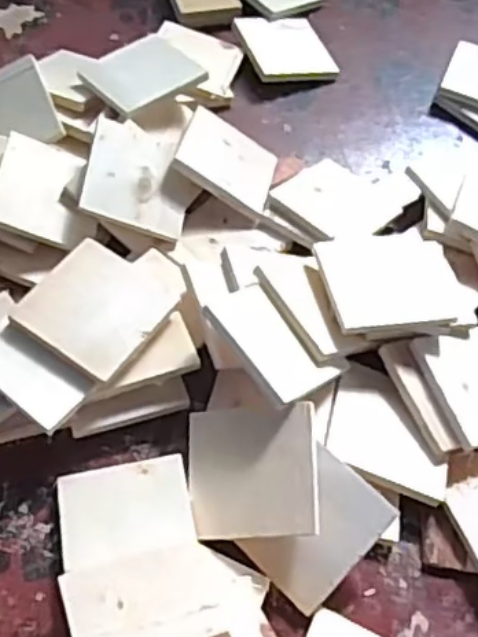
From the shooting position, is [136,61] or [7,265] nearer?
[7,265]

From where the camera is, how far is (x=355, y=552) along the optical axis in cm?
52.8

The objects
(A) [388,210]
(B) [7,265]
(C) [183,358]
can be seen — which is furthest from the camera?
(A) [388,210]

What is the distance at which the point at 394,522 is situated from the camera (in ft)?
1.807

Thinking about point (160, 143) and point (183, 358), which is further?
point (160, 143)

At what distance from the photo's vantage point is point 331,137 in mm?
778

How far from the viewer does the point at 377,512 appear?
535 mm

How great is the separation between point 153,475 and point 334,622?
153 mm

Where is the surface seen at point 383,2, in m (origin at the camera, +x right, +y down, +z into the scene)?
(0.162, -0.357, 0.894)

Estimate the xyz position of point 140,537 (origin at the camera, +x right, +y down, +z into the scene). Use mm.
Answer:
(-66, 146, 535)

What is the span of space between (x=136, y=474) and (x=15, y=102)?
36.8cm

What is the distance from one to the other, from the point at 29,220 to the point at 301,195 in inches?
9.31

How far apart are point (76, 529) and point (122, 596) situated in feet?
0.215

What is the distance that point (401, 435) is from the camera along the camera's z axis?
591 millimetres

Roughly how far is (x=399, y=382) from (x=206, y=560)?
0.646 ft

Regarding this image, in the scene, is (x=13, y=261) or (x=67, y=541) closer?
(x=67, y=541)

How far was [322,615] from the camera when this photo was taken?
527mm

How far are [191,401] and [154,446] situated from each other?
0.141 ft

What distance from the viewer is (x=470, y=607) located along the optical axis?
21.60 inches

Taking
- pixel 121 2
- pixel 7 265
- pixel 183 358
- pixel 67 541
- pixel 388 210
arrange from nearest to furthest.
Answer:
pixel 67 541 < pixel 183 358 < pixel 7 265 < pixel 388 210 < pixel 121 2

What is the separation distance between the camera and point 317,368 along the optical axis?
1.910 ft

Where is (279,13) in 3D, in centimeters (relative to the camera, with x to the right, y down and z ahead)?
(4.2, -32.4, 83.6)

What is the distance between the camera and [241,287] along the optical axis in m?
0.608
